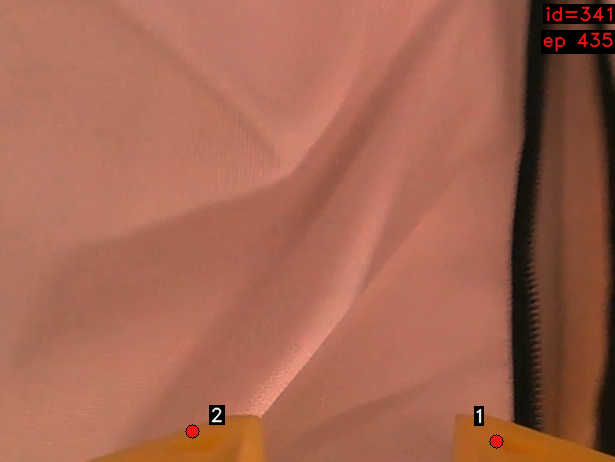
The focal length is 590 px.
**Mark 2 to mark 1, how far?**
~1.7 inches.

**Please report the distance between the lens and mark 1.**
~3.1 inches.

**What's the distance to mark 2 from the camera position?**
~3.4 inches.

